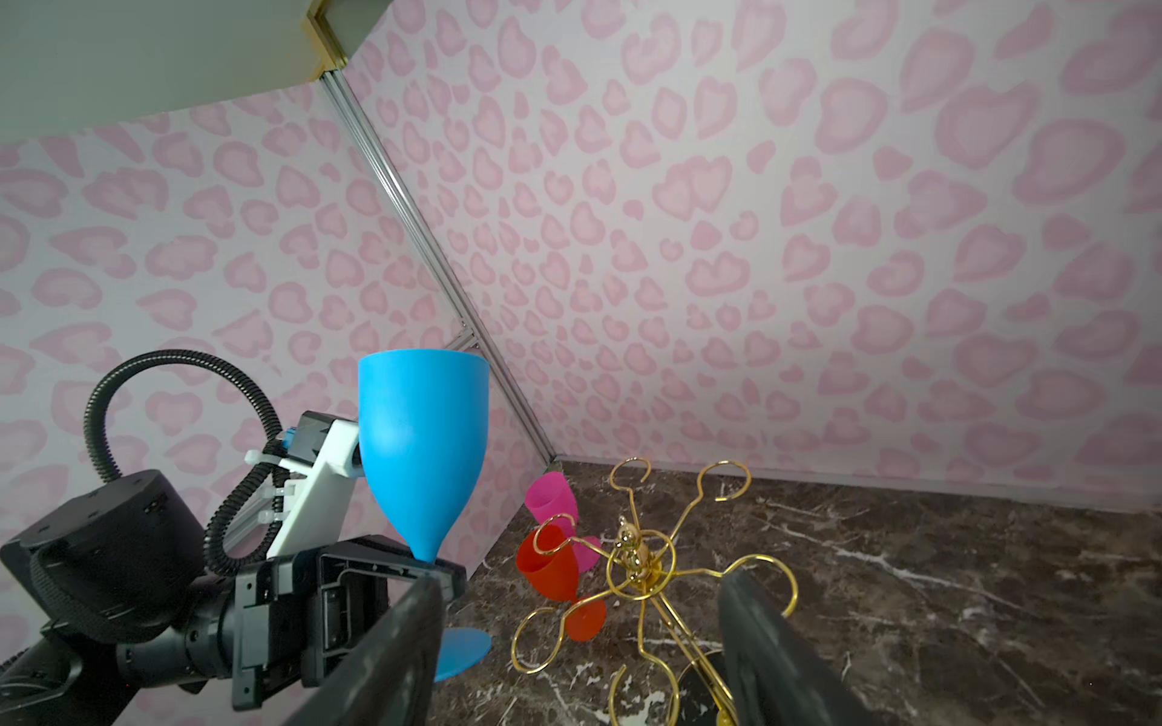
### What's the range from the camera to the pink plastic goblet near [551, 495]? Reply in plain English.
The depth is 76.4 cm.

